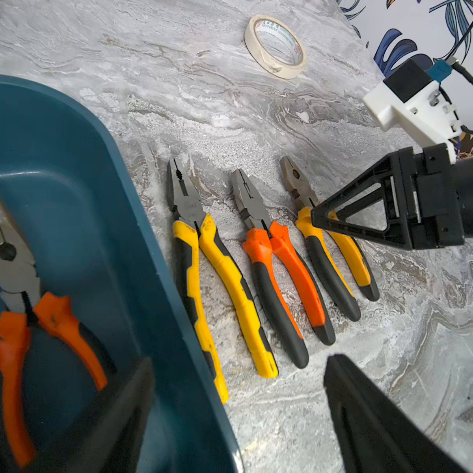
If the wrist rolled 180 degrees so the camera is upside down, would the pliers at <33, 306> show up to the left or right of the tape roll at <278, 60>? Right.
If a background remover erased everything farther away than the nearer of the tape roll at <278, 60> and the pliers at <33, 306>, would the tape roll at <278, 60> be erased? Yes.
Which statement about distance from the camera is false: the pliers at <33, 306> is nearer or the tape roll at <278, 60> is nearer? The tape roll is nearer.
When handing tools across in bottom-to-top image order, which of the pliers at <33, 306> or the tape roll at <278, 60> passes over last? The tape roll.
